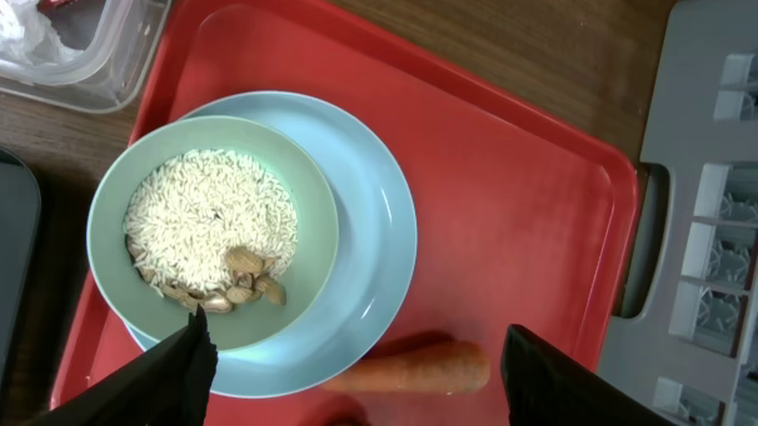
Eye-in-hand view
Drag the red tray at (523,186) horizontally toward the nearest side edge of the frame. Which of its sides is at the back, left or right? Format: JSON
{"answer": "left"}
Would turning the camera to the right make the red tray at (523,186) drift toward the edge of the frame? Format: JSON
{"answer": "no"}
